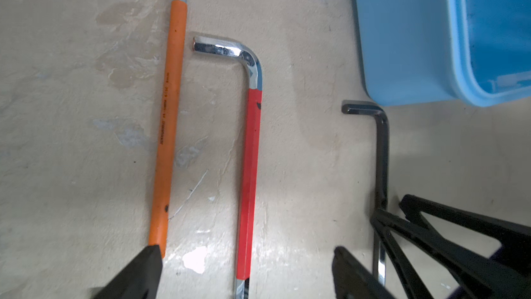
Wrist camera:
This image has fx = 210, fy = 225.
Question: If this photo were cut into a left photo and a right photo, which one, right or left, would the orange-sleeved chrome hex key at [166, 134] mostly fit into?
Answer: Left.

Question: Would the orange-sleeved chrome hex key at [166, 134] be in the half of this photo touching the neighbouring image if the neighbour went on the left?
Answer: Yes.

